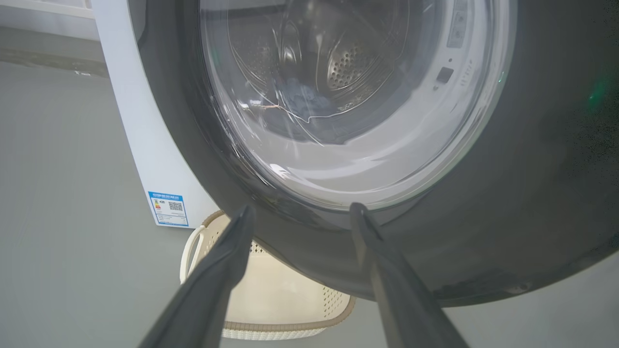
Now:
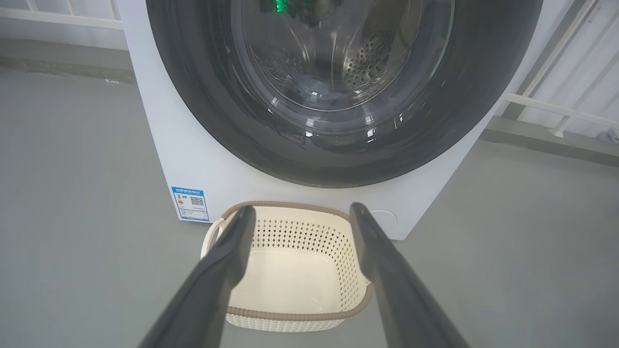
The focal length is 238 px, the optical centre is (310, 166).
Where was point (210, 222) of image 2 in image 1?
[190, 228]
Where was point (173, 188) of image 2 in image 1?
[150, 193]
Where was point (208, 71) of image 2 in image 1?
[192, 75]
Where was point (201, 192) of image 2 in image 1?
[180, 197]
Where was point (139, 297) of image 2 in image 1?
[111, 311]
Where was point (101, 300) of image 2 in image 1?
[70, 316]
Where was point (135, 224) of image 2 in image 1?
[107, 231]
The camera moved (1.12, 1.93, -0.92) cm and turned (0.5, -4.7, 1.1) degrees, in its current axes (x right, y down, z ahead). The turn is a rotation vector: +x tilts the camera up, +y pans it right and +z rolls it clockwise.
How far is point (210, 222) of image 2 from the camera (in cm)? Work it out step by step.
Same point in image 1: (190, 228)
Lens distortion: small
Corrected for the turn = (190, 228) rotated by (-0.5, 4.7, -1.1) degrees = (214, 230)
Parallax in y = 230 − 222 = 8 px, too small to triangulate
Estimated depth ≈ 55.8 cm
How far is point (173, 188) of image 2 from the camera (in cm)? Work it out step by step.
Same point in image 1: (150, 193)
Lens distortion: small
Corrected for the turn = (150, 193) rotated by (-0.5, 4.7, -1.1) degrees = (177, 196)
Parallax in y = 196 − 188 = 8 px, too small to triangulate
Estimated depth ≈ 48.7 cm
